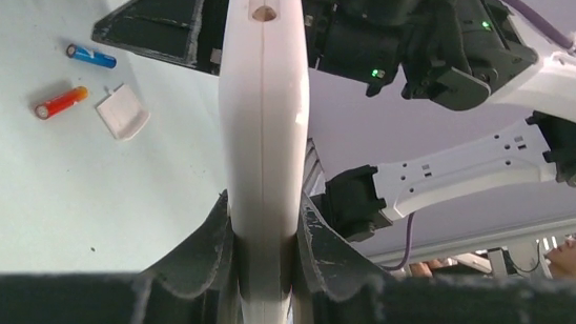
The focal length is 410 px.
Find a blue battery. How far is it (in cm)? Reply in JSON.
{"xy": [76, 52], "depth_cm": 30.4}
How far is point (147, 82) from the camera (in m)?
0.392
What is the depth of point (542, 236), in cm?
76.6
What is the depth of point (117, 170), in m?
0.319
